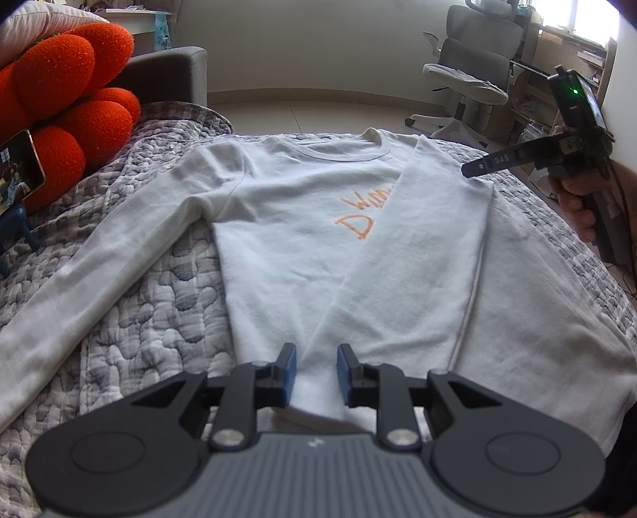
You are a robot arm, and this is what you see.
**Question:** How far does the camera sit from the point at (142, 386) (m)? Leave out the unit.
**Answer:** 0.149

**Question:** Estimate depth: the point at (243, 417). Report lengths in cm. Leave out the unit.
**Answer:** 6.9

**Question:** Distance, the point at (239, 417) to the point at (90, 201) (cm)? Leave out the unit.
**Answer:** 32.7

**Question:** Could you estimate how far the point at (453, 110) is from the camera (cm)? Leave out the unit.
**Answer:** 188.0

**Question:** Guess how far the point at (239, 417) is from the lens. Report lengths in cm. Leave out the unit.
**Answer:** 6.9

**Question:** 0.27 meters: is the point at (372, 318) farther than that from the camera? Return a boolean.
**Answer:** False

